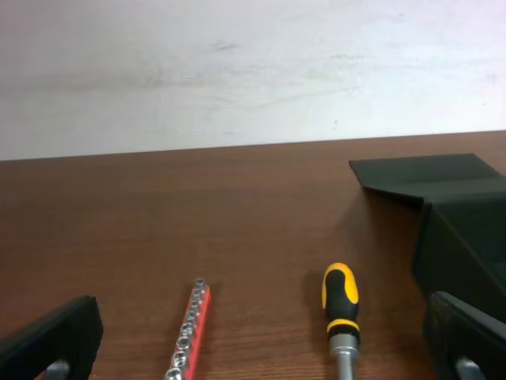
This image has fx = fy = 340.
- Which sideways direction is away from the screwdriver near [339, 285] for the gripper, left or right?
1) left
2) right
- 1
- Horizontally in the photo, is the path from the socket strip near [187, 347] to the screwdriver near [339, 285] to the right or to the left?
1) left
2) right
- 2
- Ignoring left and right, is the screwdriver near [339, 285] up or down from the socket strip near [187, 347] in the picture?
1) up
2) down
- 1
